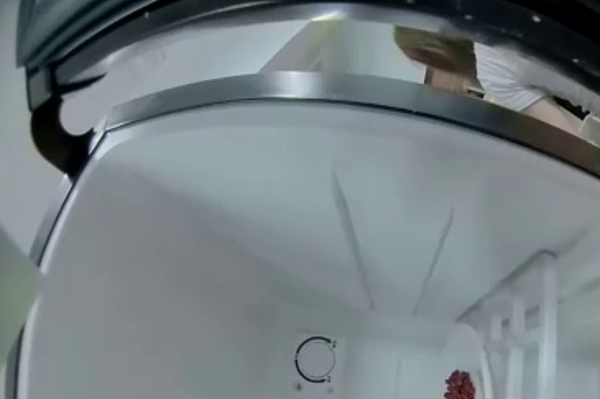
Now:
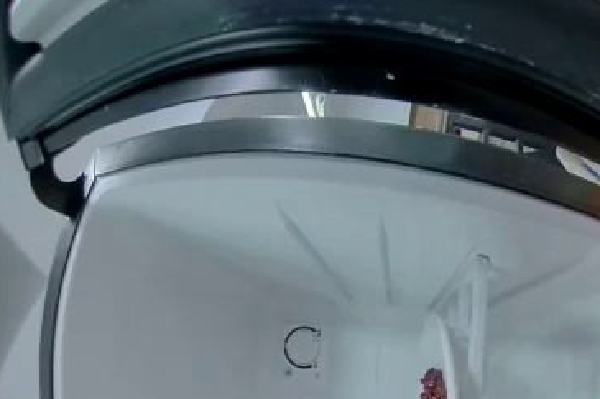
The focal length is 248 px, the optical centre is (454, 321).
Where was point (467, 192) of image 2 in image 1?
[551, 168]
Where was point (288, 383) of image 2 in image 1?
[297, 398]
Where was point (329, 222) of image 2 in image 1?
[384, 196]
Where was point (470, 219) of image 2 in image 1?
[547, 200]
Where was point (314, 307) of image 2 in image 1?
[331, 317]
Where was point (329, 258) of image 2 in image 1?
[367, 249]
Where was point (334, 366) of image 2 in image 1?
[349, 382]
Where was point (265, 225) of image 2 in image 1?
[303, 197]
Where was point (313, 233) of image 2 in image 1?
[358, 212]
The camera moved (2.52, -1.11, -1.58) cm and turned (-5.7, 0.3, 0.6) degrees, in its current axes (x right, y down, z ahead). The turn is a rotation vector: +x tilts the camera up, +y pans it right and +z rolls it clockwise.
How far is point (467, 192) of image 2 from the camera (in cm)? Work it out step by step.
Same point in image 1: (551, 168)
Lens distortion: too large to triangulate
Depth by eye ≈ 7.9 cm
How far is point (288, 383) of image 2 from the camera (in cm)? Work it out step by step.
Same point in image 1: (297, 398)
Lens distortion: too large to triangulate
Depth by eye ≈ 23.6 cm
